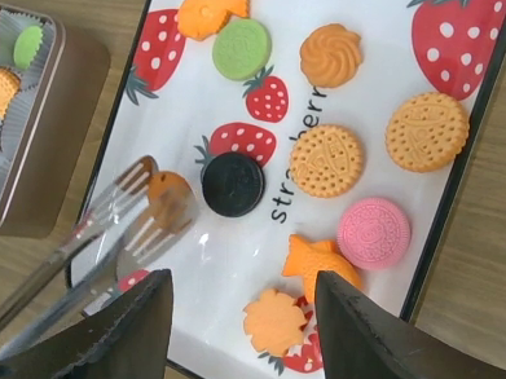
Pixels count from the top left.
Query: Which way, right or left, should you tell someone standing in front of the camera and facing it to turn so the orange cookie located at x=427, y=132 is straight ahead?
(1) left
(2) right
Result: (1)
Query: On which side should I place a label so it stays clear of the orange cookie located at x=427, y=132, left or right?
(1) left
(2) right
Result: (1)
